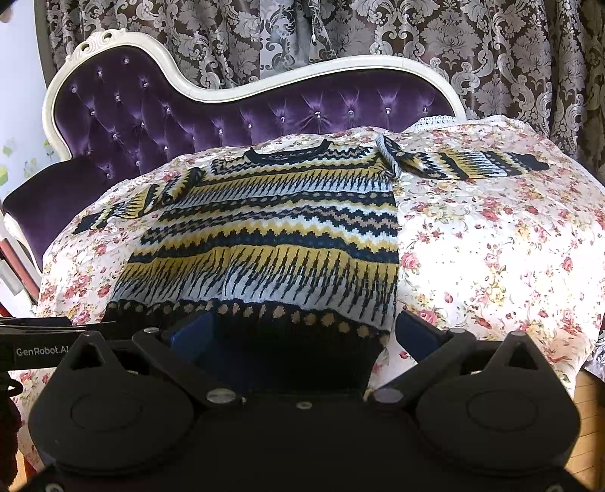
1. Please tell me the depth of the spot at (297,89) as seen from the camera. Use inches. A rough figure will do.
Its depth is about 26 in.
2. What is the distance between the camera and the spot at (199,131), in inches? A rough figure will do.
That's 30 in.
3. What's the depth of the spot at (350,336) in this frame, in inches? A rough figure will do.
Approximately 9 in.
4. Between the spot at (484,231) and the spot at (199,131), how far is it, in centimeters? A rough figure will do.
About 77 cm apart.
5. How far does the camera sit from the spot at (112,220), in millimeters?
Close to 464 mm.
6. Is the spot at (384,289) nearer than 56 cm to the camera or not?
Yes.
